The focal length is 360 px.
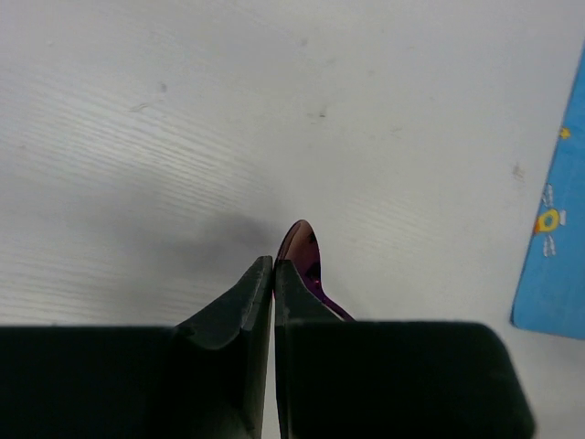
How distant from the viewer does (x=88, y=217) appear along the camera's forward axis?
0.181 meters

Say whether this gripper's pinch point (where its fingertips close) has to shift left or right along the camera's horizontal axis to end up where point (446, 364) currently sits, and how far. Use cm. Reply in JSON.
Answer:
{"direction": "right", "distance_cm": 2.0}

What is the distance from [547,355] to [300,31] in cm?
36.7

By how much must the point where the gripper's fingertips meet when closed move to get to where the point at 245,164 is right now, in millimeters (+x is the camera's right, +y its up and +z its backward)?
(-20, 53, -60)

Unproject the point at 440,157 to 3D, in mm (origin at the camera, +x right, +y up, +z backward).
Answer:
(113, 50, -266)

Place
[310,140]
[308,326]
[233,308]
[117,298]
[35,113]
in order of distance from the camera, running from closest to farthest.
[308,326] < [233,308] < [35,113] < [117,298] < [310,140]

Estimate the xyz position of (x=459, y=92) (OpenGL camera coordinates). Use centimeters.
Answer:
(12.9, 10.0, -26.7)

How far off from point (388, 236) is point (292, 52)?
0.451ft

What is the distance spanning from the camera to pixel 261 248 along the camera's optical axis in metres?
0.218

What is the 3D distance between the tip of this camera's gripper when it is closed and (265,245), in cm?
7.1

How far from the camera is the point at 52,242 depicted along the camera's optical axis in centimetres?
17.6

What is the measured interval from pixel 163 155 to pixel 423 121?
18.1cm

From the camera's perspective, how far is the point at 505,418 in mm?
30

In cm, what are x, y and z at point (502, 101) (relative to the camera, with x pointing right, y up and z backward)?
(17.2, 10.0, -28.5)

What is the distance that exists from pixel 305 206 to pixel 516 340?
9.77 inches

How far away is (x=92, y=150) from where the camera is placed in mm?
179

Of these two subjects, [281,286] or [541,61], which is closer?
[281,286]

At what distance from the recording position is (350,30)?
8.95 inches

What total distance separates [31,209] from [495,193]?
0.320 meters

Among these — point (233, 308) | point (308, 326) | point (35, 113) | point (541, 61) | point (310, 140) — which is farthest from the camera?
point (541, 61)

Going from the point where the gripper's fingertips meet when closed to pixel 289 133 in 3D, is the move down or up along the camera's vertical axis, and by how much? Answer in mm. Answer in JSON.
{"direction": "up", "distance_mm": 73}

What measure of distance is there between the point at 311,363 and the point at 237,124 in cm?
19.0

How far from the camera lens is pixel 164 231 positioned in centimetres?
19.6

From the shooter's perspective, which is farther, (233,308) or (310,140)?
(310,140)

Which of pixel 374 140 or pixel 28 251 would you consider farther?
pixel 374 140

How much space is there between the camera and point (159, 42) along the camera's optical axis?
7.29 inches

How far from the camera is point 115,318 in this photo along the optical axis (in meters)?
0.190
